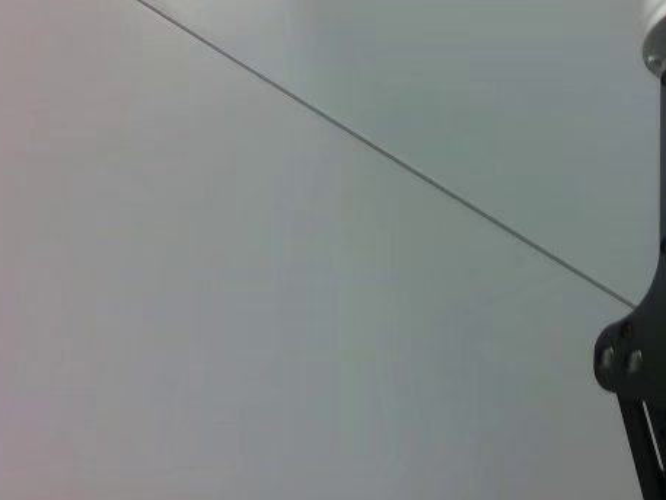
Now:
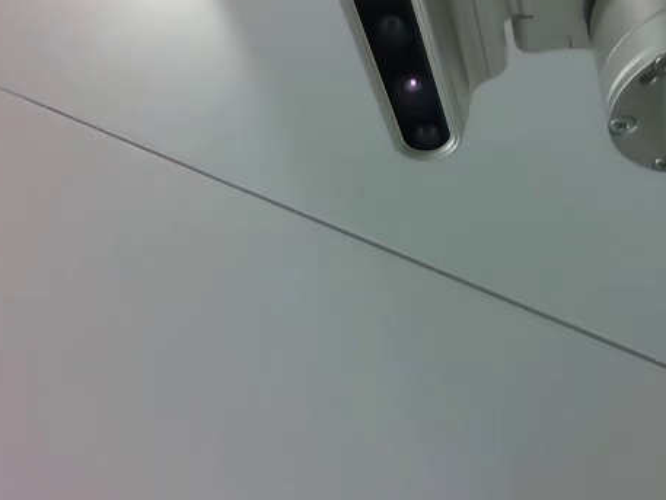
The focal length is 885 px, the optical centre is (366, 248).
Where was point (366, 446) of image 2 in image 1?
[342, 337]
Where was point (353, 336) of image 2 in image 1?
[346, 230]
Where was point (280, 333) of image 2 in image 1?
[274, 215]
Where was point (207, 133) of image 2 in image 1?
[230, 6]
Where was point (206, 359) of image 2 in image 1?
[197, 228]
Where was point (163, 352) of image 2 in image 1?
[155, 214]
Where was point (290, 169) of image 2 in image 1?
[309, 57]
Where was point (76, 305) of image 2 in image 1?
[74, 153]
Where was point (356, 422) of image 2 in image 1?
[336, 312]
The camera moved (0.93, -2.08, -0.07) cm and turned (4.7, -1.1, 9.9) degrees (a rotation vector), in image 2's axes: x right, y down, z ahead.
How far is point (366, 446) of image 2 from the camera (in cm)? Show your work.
Same point in image 1: (342, 337)
Lens distortion: small
Corrected for the turn = (342, 337) rotated by (-4.7, 1.1, -9.9) degrees = (381, 412)
Shift in y = 412 - 446 = -34 px
Pixels from centre = 412 - 248 = 164 px
Depth = (focal length · move down - pixels from centre · move ahead) / shift = (885 · (-2.08) - 164 · (-0.07)) / (-34) = (-1840.8 - (-11.48)) / (-34) = -1829.32 / (-34) = 53.8 cm
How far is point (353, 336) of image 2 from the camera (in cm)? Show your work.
Same point in image 1: (346, 230)
Lens distortion: small
Corrected for the turn = (346, 230) rotated by (-4.7, 1.1, -9.9) degrees = (366, 305)
Shift in y = 305 - 336 = -31 px
Pixels from centre = 305 - 248 = 57 px
Depth = (focal length · move down - pixels from centre · move ahead) / shift = (885 · (-2.08) - 57 · (-0.07)) / (-31) = (-1840.8 - (-3.99)) / (-31) = -1836.81 / (-31) = 59.3 cm
